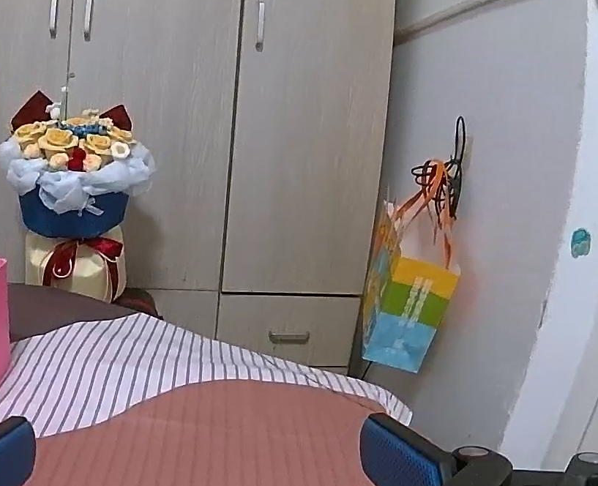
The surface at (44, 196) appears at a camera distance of thirty-one inches.
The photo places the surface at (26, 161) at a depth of thirty-one inches.
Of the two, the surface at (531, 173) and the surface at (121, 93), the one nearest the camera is the surface at (531, 173).
